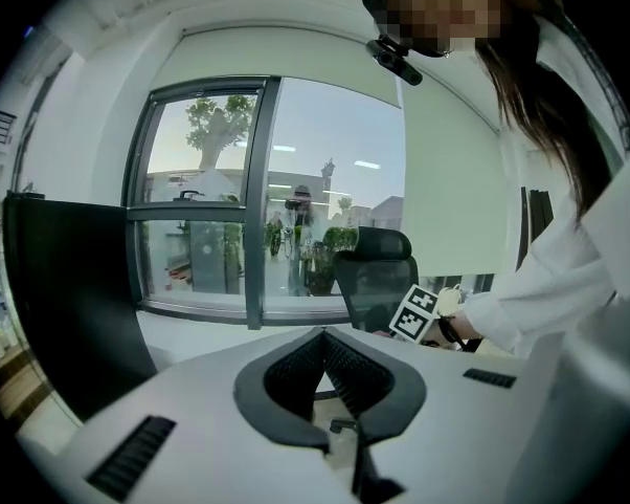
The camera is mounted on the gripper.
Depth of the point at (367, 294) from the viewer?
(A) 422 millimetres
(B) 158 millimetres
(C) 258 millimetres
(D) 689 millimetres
D
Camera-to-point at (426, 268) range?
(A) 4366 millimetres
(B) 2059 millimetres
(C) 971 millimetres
C
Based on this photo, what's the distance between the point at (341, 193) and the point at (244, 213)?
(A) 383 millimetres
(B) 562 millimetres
B
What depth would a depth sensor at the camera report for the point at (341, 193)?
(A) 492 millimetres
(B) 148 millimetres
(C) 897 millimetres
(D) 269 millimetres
C
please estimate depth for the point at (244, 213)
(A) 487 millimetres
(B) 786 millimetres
B
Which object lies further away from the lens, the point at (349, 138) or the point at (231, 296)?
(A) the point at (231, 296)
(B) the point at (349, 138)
A
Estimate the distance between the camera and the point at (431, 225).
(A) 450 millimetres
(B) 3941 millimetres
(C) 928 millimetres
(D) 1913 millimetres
C
